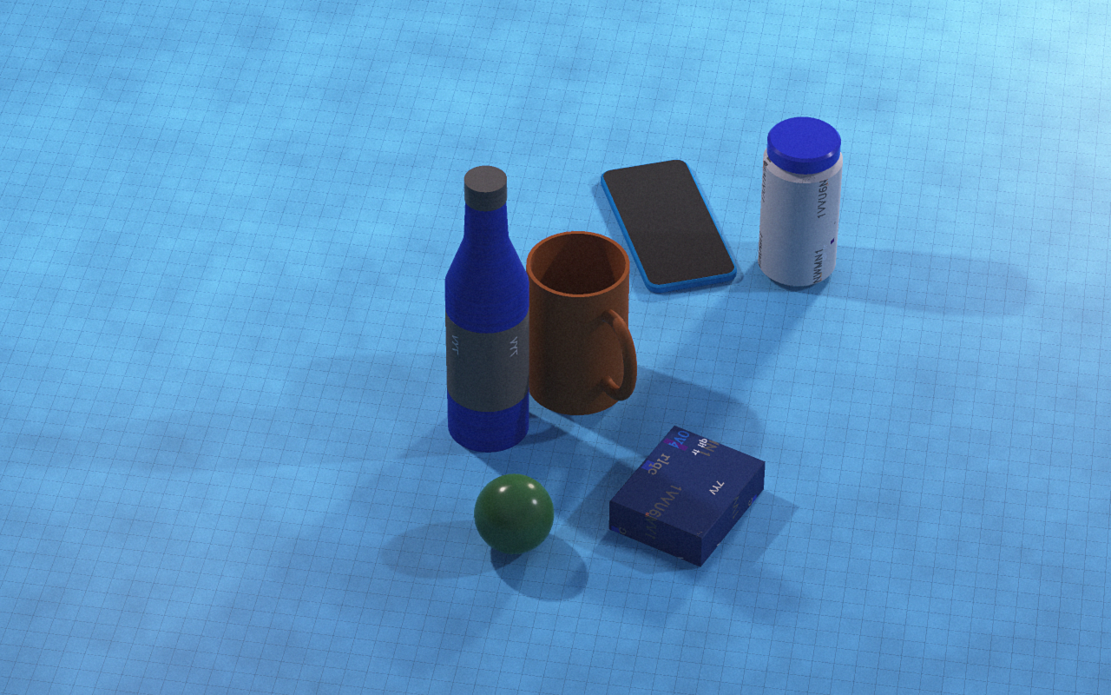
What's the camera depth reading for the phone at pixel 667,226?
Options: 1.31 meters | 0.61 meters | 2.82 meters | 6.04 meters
2.82 meters
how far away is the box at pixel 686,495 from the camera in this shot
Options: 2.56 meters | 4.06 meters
2.56 meters
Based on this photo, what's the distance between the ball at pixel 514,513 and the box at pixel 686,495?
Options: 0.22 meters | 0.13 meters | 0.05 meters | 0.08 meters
0.13 meters
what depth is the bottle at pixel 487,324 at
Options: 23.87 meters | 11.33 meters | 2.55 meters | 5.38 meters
2.55 meters
